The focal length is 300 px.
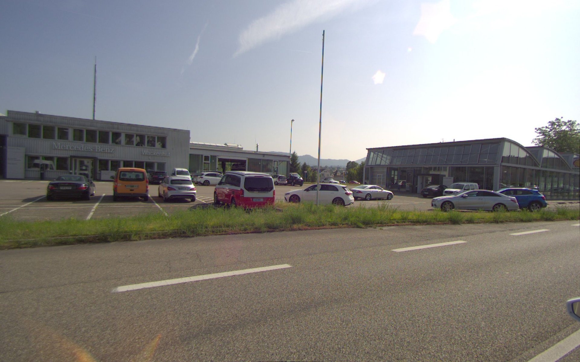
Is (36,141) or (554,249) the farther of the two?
(36,141)

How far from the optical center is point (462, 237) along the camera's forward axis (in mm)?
9065

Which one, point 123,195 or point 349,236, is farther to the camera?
point 123,195

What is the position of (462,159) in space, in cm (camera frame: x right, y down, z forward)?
(2089, -278, 3649)

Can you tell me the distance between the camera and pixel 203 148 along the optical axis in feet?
146

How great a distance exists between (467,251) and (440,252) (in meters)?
0.75

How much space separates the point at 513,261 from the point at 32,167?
4007 centimetres

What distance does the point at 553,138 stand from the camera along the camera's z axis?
6987 centimetres

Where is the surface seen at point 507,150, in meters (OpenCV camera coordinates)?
(24.82, -3.58, 34.23)

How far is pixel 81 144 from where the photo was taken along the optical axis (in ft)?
107

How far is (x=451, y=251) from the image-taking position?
7177mm

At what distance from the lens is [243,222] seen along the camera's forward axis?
9.89m

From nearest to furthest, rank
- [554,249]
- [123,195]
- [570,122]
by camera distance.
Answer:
[554,249]
[123,195]
[570,122]

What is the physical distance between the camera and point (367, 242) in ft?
26.6

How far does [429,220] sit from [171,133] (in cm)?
3326

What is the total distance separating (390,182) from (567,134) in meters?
59.2

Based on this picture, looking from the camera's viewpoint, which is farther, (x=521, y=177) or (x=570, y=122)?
(x=570, y=122)

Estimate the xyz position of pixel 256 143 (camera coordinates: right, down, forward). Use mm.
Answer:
(-6011, -6311, 49597)

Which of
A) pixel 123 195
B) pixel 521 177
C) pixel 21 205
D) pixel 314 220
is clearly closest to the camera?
pixel 314 220

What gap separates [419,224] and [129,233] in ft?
34.2

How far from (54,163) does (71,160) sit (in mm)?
10133

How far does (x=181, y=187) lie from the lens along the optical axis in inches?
672

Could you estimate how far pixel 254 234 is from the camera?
9.01 m
